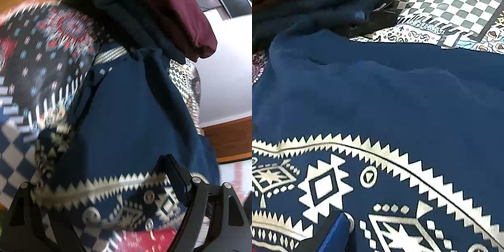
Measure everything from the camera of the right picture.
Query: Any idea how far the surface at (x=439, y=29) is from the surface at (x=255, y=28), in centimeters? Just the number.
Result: 27.5
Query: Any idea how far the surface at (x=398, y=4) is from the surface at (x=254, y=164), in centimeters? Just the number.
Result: 31.2
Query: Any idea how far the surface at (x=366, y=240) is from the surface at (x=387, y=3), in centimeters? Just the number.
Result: 32.8
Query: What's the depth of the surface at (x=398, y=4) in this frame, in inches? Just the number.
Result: 14.1
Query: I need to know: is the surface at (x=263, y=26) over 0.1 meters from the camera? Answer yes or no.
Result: Yes
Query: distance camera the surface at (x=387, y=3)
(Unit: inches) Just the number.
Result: 13.4
